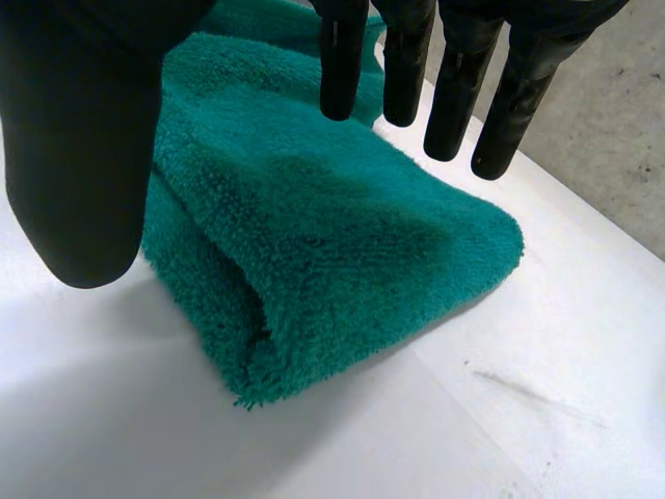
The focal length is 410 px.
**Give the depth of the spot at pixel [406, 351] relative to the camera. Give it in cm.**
17.4 cm

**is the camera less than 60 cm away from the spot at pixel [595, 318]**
Yes

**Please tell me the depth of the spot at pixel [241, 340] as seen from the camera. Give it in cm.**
13.1 cm

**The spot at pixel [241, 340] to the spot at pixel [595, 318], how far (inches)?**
10.7 in

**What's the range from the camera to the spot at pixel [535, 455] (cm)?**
16.5 cm

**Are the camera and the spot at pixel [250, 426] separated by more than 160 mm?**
No

